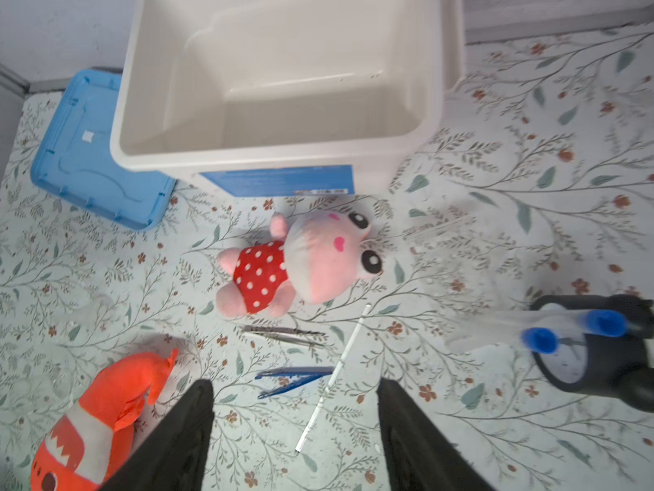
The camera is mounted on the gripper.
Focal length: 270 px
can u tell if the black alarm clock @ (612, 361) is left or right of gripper Right
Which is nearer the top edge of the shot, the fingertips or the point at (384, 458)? The fingertips
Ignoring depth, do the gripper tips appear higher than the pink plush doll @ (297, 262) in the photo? No
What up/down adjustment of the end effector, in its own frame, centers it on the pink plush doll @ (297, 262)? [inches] Down 3.1in
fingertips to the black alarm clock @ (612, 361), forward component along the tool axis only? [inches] About 3.8in
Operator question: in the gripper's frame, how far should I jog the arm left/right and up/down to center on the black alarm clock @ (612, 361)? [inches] Right 10.5in; down 4.0in
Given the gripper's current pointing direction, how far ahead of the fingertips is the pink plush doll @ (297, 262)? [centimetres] About 21.0cm
